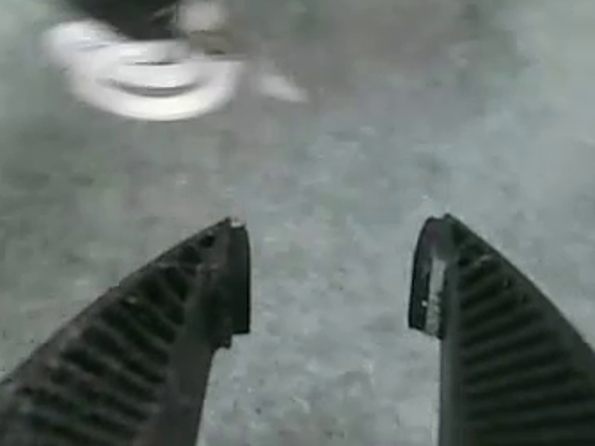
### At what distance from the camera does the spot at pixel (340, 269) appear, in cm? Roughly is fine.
26 cm.

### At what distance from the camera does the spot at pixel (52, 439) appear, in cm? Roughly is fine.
9 cm.

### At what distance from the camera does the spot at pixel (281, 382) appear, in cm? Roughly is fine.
27 cm.

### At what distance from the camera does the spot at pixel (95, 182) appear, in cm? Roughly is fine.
26 cm.

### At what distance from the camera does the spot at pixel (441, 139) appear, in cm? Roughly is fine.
26 cm.

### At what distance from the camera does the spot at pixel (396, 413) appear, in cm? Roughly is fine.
27 cm.

